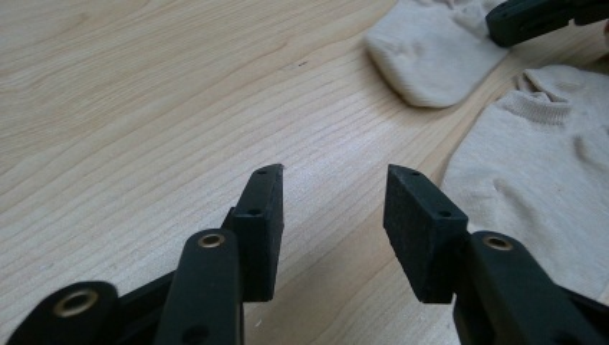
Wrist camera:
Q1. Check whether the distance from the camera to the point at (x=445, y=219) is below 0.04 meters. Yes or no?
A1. No.

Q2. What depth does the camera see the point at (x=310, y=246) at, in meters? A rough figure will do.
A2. 0.13 meters.

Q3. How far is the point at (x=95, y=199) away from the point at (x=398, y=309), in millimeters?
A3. 138 millimeters.

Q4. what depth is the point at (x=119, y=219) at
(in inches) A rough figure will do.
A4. 5 inches.

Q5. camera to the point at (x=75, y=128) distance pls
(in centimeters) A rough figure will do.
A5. 16 centimeters.

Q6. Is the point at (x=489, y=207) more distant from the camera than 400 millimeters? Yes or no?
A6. No.

